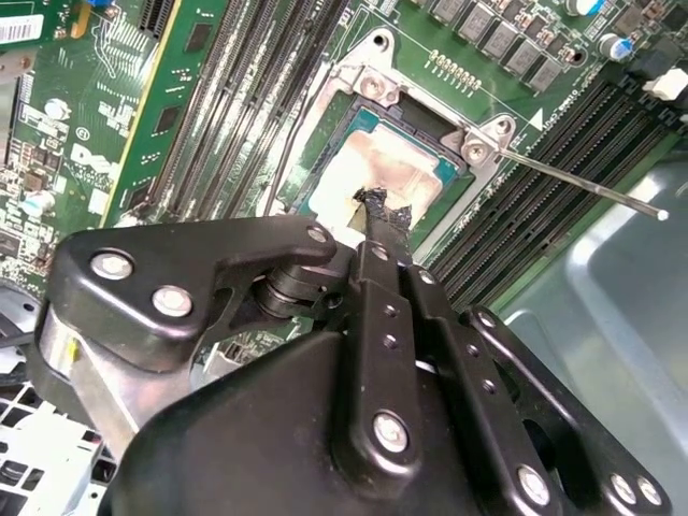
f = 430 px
- Which is farther out, the spot at pixel x=198, y=137 or the spot at pixel x=569, y=246? Reply in plain English.
- In this photo, of the spot at pixel x=198, y=137 and the spot at pixel x=569, y=246, the more distant one is the spot at pixel x=569, y=246.
- Depth to the cpu seen at x=371, y=171, please. I need it in centimetres. Reply in plain English.
- Along the camera's viewing axis, the cpu seen at x=371, y=171 is 16.4 centimeters out.
- Between the spot at pixel x=211, y=88 and the spot at pixel x=130, y=368, what's closest to the camera? Reply in plain English.
- Comparing the spot at pixel x=211, y=88 and the spot at pixel x=130, y=368, the smaller distance from the camera belongs to the spot at pixel x=130, y=368.
